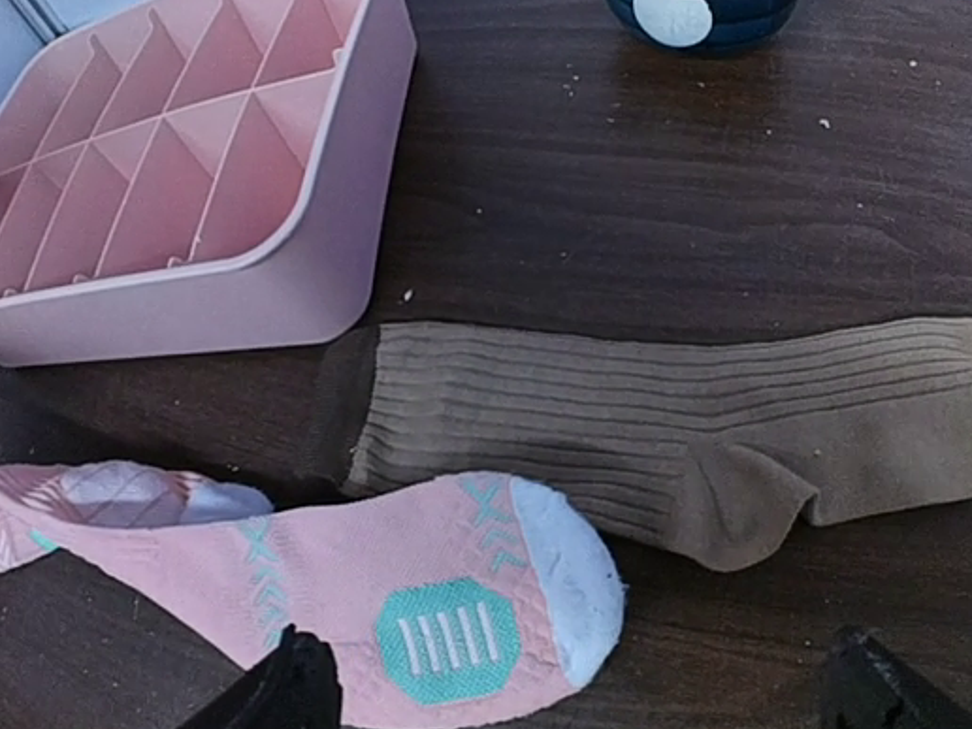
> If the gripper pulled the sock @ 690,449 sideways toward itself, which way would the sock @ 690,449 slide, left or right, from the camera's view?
Left
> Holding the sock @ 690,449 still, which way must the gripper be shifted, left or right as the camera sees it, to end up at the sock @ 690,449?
Right
